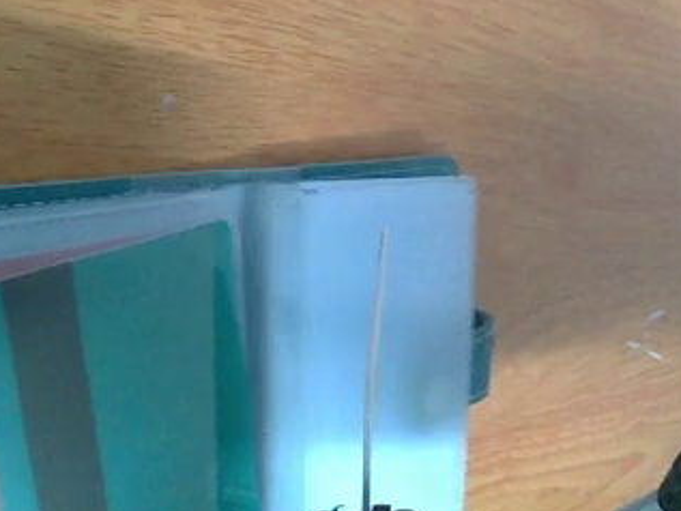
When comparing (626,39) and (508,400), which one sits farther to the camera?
(626,39)

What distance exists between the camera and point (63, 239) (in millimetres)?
134

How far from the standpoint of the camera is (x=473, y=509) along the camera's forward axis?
26.7cm

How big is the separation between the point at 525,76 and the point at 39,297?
17.2cm

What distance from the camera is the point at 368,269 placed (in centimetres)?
18.3

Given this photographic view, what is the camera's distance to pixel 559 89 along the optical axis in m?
0.271

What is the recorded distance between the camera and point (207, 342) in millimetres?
158

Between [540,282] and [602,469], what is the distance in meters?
0.107

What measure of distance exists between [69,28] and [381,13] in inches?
3.28

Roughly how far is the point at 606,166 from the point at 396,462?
0.520ft

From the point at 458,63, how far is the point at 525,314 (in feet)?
0.293

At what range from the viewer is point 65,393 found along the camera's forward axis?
136mm

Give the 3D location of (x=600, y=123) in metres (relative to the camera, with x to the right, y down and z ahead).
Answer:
(0.092, -0.047, 0.296)

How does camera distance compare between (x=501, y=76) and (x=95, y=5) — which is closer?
(x=95, y=5)

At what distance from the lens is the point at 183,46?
0.160 m

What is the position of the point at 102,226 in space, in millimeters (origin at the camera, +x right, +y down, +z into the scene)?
(-39, -5, 139)

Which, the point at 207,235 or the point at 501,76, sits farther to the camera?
the point at 501,76

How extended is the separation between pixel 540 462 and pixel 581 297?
6.1cm

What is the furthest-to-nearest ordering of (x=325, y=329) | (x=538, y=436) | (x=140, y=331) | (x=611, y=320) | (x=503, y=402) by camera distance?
(x=611, y=320), (x=538, y=436), (x=503, y=402), (x=325, y=329), (x=140, y=331)

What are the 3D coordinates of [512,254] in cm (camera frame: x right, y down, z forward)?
(5.4, 0.0, 26.3)

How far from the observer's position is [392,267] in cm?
18.8

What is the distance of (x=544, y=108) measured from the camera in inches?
10.46

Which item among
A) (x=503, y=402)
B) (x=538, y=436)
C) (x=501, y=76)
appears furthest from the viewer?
(x=538, y=436)
